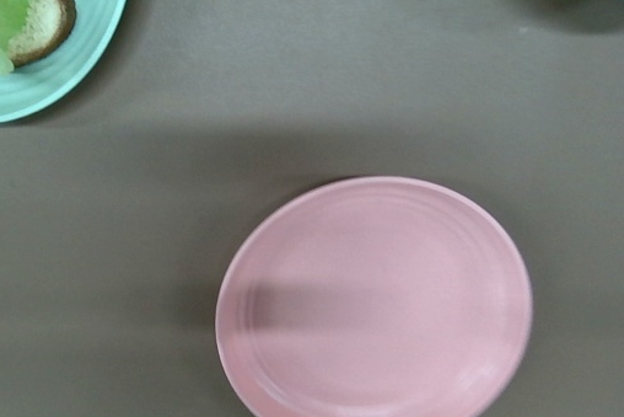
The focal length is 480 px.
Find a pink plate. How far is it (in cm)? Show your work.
Position in the image: (375, 313)
Endpoints: (215, 316), (532, 316)
Size in the image = 532 - 215 = 317 px
Real size ~ 19.9 cm
Depth = focal length * real size / size in the image = 480 * 19.9 / 317 = 30.1 cm
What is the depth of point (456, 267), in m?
0.305
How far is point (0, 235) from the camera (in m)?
0.309
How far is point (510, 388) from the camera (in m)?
0.348
